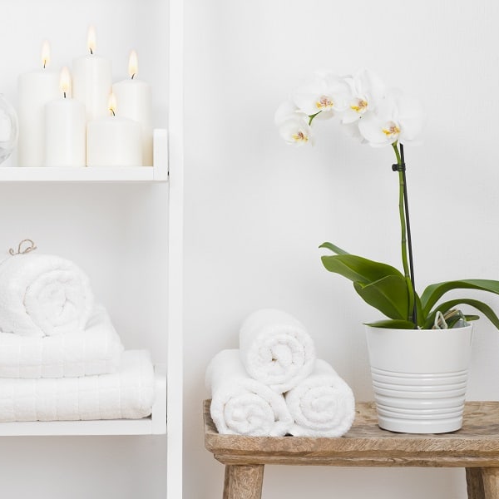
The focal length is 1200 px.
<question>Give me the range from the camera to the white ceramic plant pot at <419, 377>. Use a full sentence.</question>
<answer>The distance between the lens and the white ceramic plant pot at <419, 377> is 1.62 m.</answer>
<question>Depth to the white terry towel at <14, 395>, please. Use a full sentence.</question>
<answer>From where the picture was taken, the white terry towel at <14, 395> is about 1.55 m away.</answer>
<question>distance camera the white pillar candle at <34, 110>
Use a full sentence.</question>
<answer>Looking through the camera, the white pillar candle at <34, 110> is about 1.67 m away.</answer>
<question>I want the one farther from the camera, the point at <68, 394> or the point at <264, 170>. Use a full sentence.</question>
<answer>Depth comparison of the point at <68, 394> and the point at <264, 170>: the farther is the point at <264, 170>.</answer>
